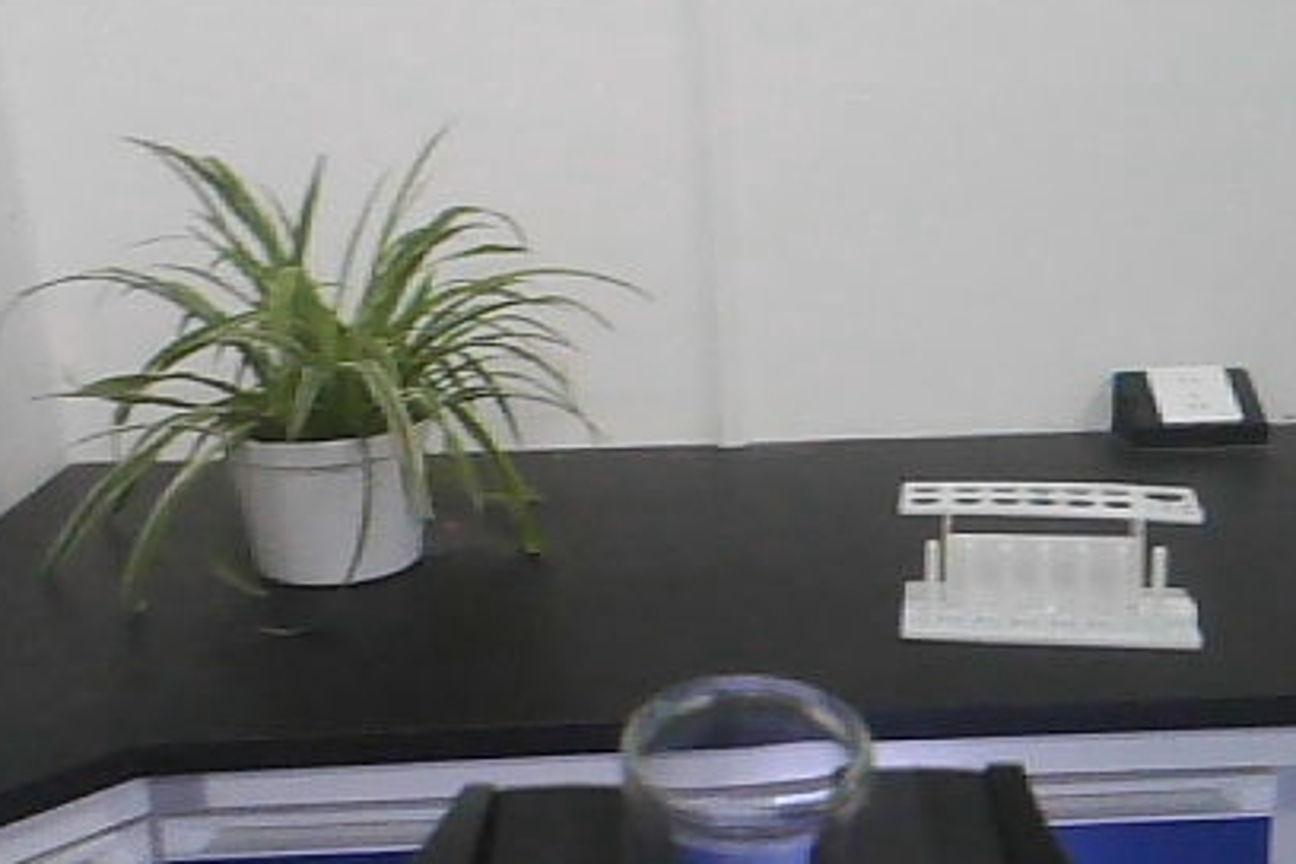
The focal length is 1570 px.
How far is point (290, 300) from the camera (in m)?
1.28
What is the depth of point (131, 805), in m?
1.05
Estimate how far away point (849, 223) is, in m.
1.68
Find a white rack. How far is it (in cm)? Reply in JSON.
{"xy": [999, 589], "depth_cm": 118.7}
